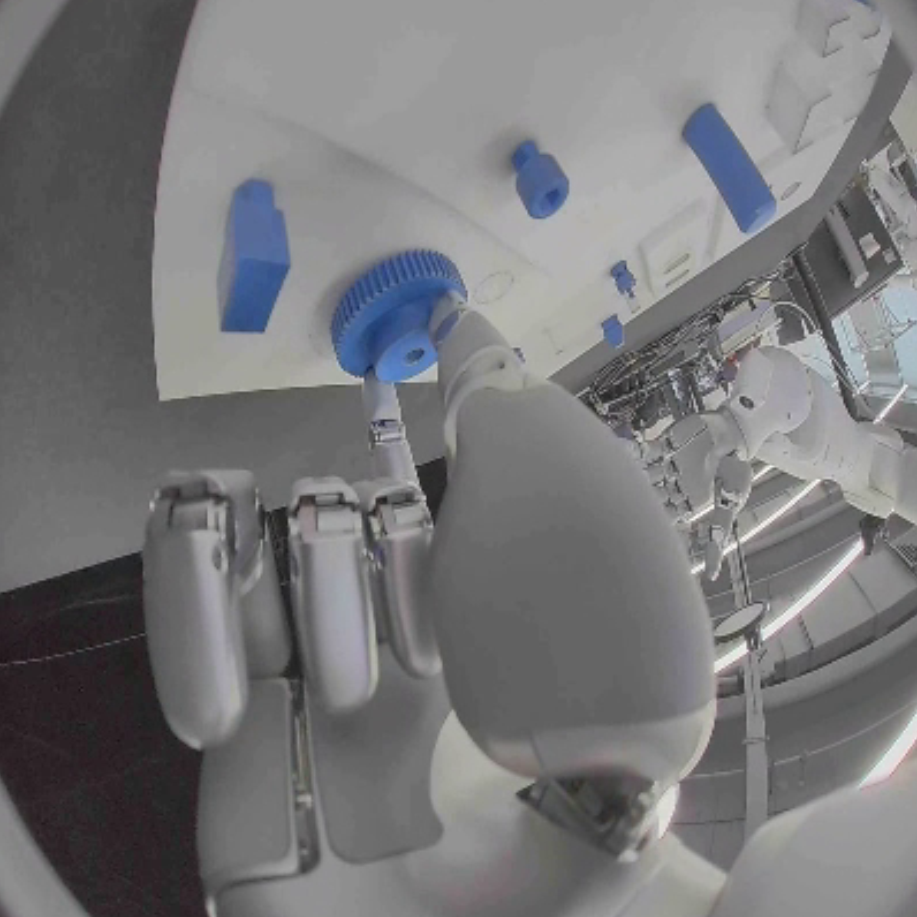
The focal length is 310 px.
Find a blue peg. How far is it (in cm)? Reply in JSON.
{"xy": [537, 180], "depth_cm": 6.6}
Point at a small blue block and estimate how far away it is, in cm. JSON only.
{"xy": [252, 254], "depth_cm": 5.1}
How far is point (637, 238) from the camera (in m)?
0.163
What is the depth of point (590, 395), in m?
0.710
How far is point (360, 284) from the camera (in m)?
0.107
